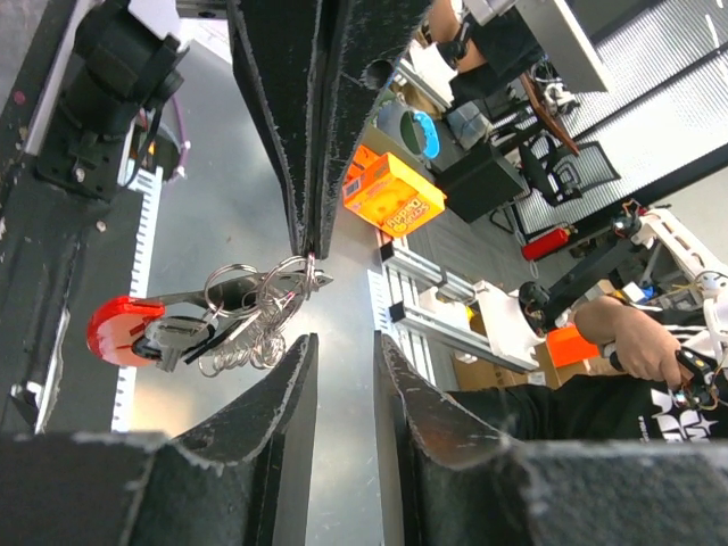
- Estimate depth: the keys at pixel column 179, row 337. No need to be exact.
- about 194 mm
- Estimate depth: the spot at pixel column 595, row 168. No need to be exact.
- about 3745 mm
- Estimate depth: the spot at pixel column 714, row 456. No need to be exact.
- about 33 mm
- Estimate depth: the spot at pixel column 315, row 206. No need to be exact.
- about 165 mm
- Estimate depth: the spot at pixel column 539, row 404. No need to be exact.
- about 1042 mm
- Estimate depth: the spot at pixel column 628, row 397. No need to be exact.
- about 941 mm
